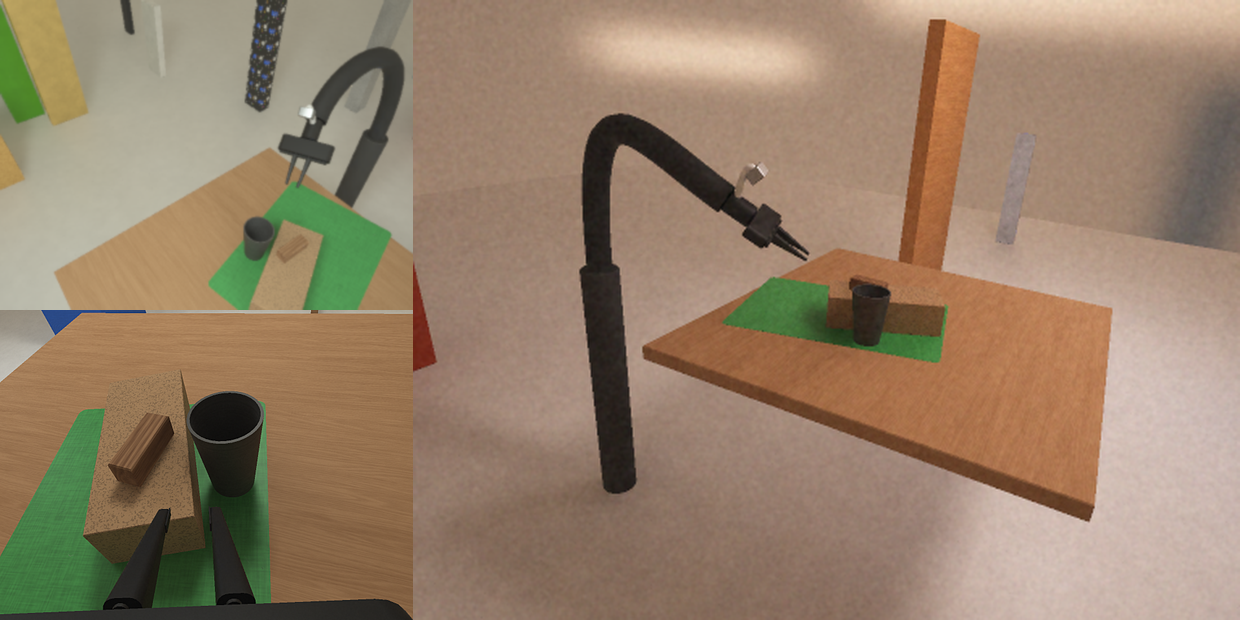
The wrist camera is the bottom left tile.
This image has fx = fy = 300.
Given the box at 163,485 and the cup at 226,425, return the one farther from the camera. cup
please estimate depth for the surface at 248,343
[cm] 57
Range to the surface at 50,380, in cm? 59
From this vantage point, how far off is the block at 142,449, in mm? 288
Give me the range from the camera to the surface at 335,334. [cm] 54
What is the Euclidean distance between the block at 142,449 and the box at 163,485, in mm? 40
